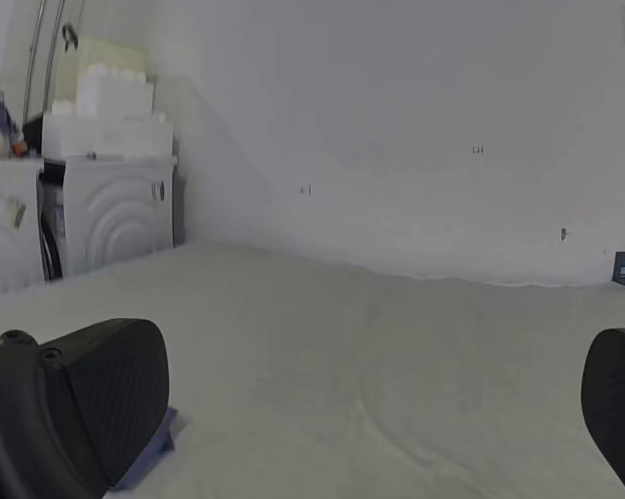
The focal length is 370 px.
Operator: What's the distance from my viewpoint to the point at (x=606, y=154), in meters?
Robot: about 0.98 meters
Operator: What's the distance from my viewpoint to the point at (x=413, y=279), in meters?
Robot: about 1.21 meters
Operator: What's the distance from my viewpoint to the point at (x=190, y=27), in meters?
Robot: about 1.51 meters
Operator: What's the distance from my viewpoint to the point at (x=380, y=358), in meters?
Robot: about 0.75 meters
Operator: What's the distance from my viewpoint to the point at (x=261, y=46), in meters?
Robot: about 1.39 meters
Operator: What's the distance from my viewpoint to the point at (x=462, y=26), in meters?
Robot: about 1.06 meters
